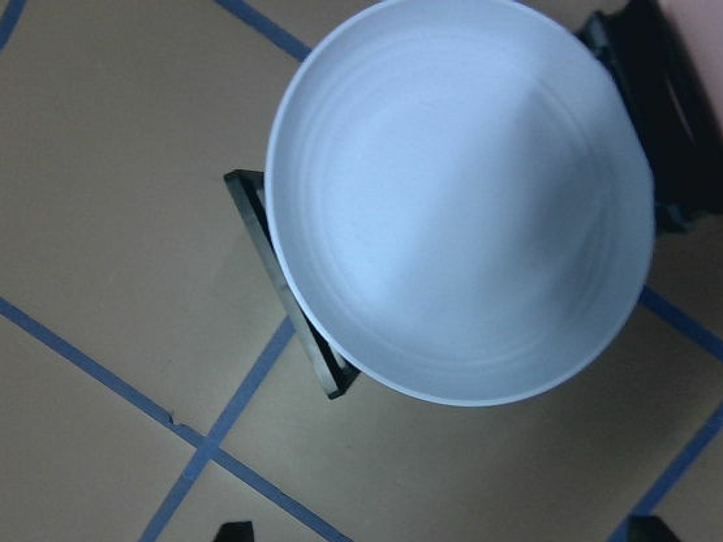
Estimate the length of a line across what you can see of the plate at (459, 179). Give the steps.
True size ≈ 17.5 cm
Edges: (267, 202), (652, 202)
Size in the image = 652 − 267 = 385 px
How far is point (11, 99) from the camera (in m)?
0.360
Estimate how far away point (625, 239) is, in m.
0.291
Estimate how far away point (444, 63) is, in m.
0.297
